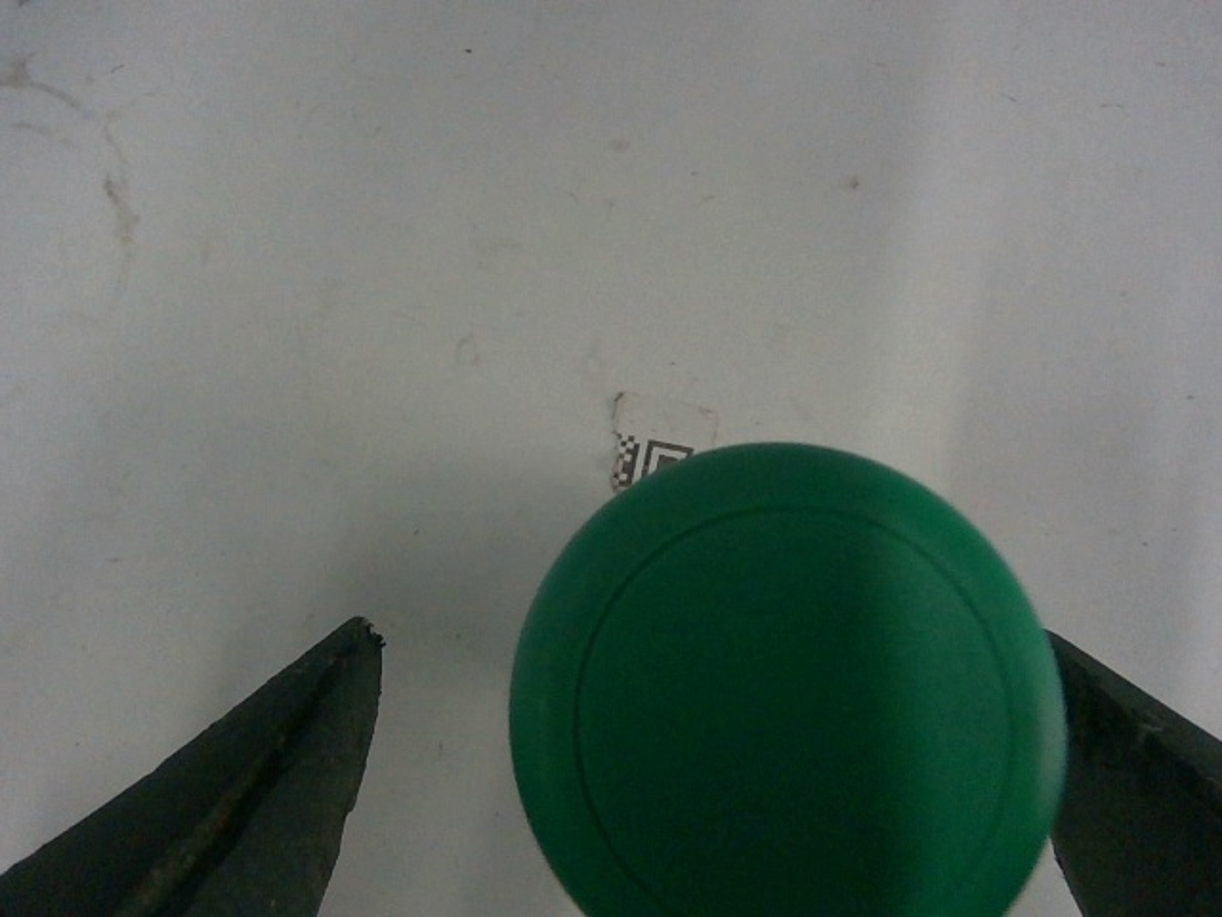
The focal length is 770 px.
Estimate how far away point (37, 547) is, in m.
0.13
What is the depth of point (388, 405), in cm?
13.3
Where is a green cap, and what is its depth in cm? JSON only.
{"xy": [787, 698], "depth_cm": 6.1}
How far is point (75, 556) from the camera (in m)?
0.13
